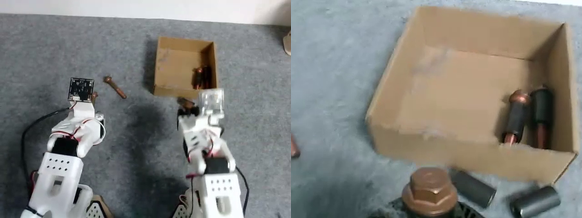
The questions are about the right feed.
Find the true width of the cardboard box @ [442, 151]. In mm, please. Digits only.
155
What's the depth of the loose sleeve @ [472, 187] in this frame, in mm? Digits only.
224
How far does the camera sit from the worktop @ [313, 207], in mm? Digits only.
228
